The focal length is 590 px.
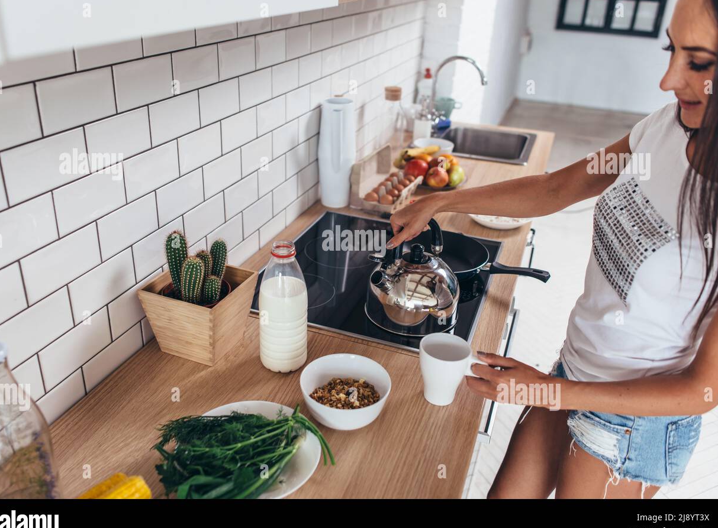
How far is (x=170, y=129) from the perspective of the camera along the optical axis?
1.16 m

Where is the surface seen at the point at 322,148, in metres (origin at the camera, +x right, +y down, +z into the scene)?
(-0.12, -0.37, 1.86)

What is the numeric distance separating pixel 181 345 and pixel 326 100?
3.26 feet

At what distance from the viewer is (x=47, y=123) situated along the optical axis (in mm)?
878

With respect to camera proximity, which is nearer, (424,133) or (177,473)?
(177,473)

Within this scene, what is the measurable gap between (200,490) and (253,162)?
2.93 ft

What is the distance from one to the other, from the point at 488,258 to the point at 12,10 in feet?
4.39

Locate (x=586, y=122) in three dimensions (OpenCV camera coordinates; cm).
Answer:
(264, -165, 686)

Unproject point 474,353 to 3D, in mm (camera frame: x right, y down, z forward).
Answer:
(244, 190, 1241)

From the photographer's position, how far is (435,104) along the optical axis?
2.87 m

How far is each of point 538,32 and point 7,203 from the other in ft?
24.6

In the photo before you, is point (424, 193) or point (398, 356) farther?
point (424, 193)

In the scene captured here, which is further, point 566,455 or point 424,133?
point 424,133

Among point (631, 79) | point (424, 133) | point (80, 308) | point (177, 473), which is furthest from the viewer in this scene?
point (631, 79)

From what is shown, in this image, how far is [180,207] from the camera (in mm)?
1248

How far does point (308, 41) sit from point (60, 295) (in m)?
1.04

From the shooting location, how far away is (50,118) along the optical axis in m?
0.88

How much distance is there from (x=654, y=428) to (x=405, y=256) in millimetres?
609

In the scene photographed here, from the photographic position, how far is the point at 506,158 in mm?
2831

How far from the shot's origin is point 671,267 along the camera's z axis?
976mm

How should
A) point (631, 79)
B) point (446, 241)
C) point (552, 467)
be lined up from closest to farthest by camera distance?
point (552, 467) → point (446, 241) → point (631, 79)
